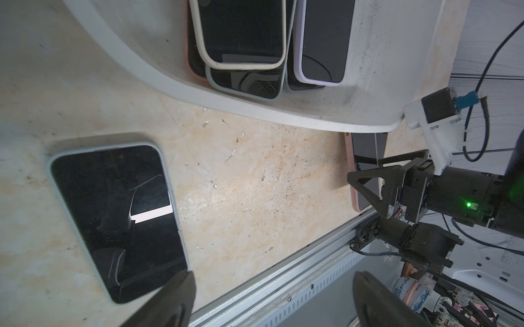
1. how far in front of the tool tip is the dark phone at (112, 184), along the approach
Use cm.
roughly 6.8 cm
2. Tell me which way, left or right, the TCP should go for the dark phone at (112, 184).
left
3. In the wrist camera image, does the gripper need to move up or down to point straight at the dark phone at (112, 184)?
up
